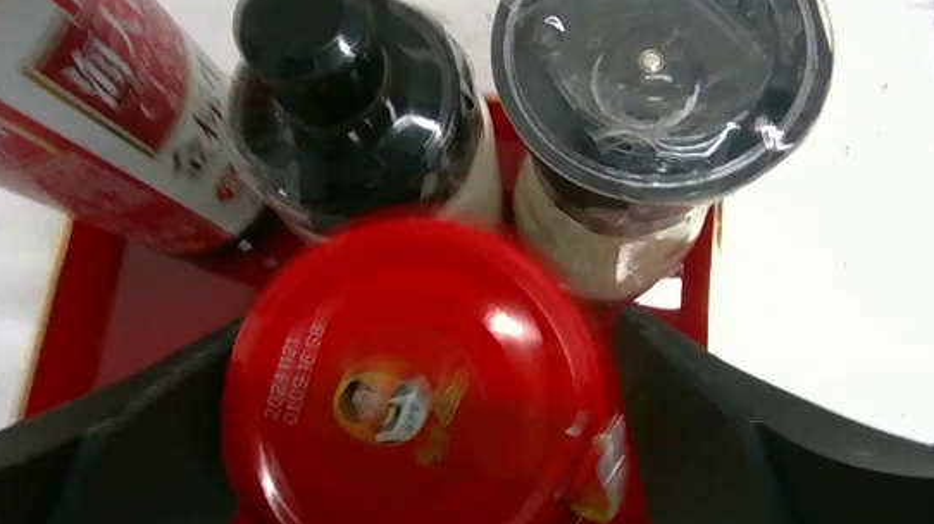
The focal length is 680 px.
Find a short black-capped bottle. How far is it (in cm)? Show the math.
Location: (359, 118)
Edge pixels: (229, 107), (473, 83)
Size in the image = √((473 − 229)² + (107 − 83)²) = 245 px
Actual size ≈ 5.5 cm
Depth = focal length × actual size ÷ size in the image = 680 × 5.5 ÷ 245 = 15.3 cm
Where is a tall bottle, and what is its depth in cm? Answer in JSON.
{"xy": [71, 95], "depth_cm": 14.1}
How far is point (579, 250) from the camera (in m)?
0.19
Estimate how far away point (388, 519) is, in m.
0.11
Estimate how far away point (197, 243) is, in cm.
22.8
